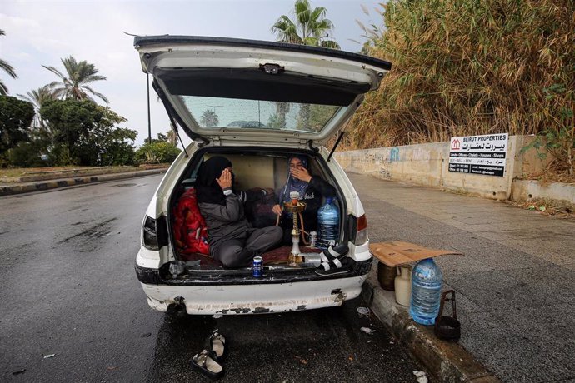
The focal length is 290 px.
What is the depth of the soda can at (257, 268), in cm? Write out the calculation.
Endpoints: (258, 256), (257, 278)
Actual size ~ 15.6 cm
Apparent size = sqrt((258 - 257)**2 + (278 - 256)**2) = 22 px
Distance = focal length * actual size / apparent size = 290 * 15.6 / 22 = 205.6 cm
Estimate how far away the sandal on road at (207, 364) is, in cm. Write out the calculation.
Endpoints: (194, 354), (222, 375)
Actual size ~ 21.8 cm
Apparent size = sqrt((222 - 194)**2 + (375 - 354)**2) = 35 px
Distance = focal length * actual size / apparent size = 290 * 21.8 / 35 = 180.6 cm
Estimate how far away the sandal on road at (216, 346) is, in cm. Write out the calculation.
Endpoints: (218, 329), (214, 356)
Actual size ~ 18.7 cm
Apparent size = sqrt((218 - 214)**2 + (356 - 329)**2) = 27 px
Distance = focal length * actual size / apparent size = 290 * 18.7 / 27 = 200.9 cm
